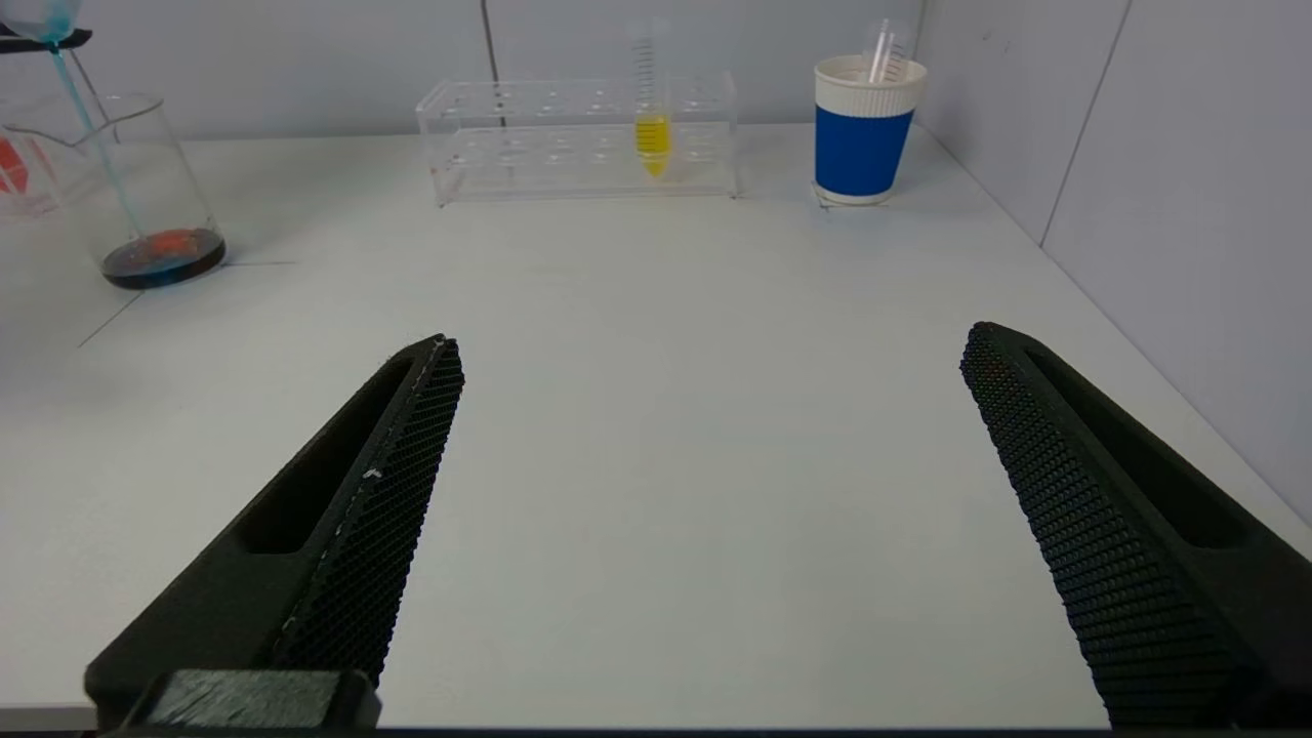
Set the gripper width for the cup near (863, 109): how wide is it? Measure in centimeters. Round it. 6
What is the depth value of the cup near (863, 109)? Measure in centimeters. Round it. 45
